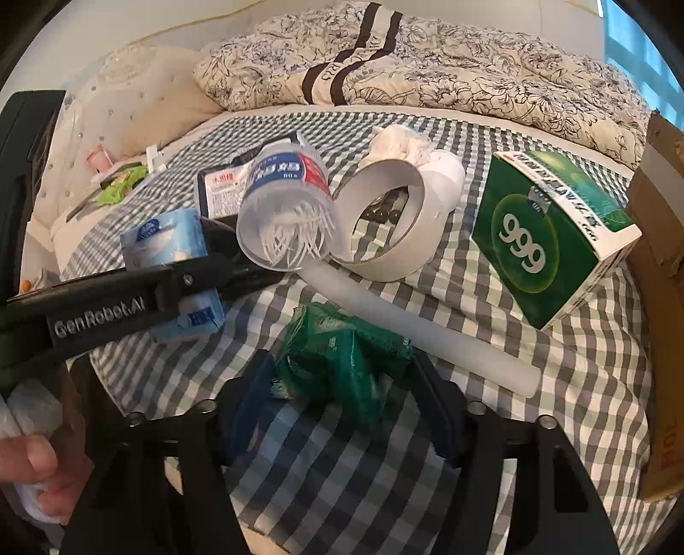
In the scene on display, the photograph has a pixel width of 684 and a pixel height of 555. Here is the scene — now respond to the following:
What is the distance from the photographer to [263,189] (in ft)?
0.435

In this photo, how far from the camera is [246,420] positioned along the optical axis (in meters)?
0.075

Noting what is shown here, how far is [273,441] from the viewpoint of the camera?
0.351 feet

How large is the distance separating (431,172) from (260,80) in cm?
73.3

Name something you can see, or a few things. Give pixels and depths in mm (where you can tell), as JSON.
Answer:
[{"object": "toothpick jar", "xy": [287, 214], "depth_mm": 139}, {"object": "crumpled green bag", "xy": [342, 354], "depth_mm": 103}, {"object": "green box", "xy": [551, 239], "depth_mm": 103}, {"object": "tape ring", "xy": [388, 222]}]

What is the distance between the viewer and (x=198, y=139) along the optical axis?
0.475 metres

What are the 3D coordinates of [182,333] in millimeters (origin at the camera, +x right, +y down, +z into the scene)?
(-93, 27, 133)

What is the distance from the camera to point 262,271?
172mm

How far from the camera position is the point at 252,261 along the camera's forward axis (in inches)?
6.12

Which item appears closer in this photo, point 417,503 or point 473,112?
point 417,503

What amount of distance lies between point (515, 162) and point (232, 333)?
20.6 centimetres

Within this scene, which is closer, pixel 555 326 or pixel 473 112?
pixel 555 326

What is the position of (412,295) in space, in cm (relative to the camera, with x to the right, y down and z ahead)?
(4.6, 0.6, 16.5)

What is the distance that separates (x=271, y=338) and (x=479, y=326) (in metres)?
0.125

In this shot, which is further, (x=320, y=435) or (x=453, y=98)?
(x=453, y=98)

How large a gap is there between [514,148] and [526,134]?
118 mm

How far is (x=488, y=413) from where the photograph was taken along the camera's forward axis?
69mm

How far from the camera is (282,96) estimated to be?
0.581 m
